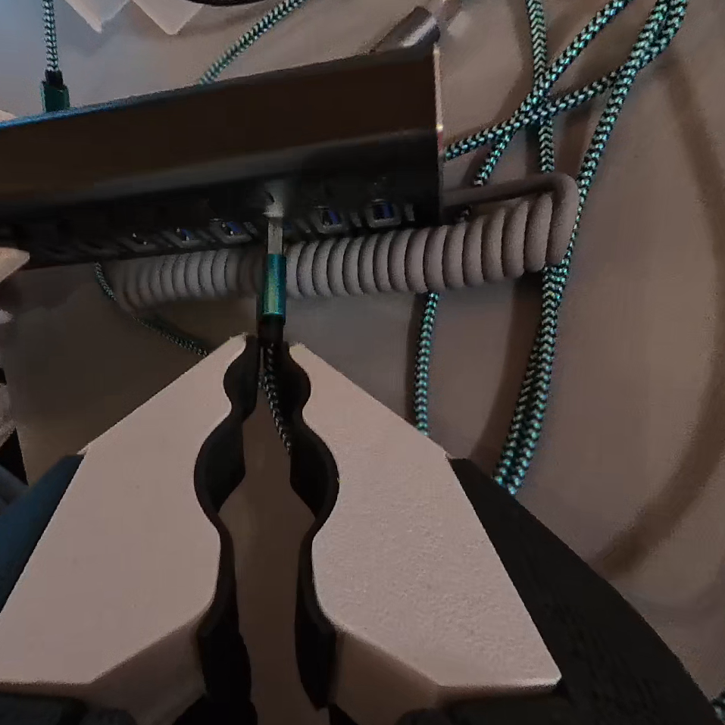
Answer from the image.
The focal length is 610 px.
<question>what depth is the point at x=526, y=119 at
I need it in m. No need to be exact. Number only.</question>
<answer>0.17</answer>
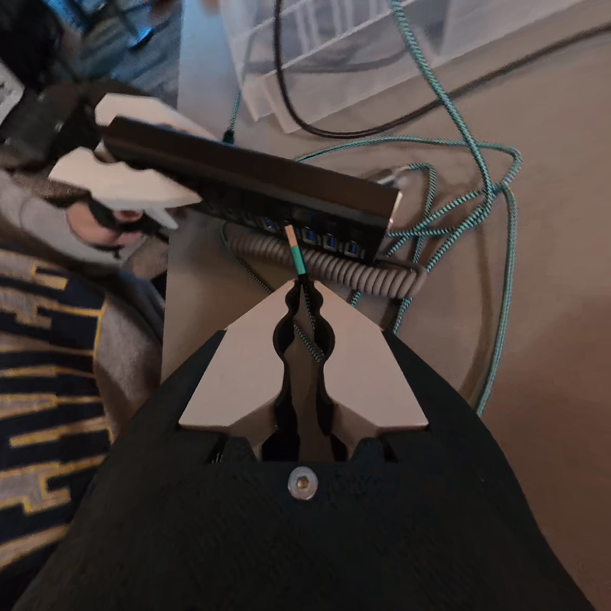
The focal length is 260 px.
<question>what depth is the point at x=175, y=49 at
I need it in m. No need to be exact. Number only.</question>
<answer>1.98</answer>
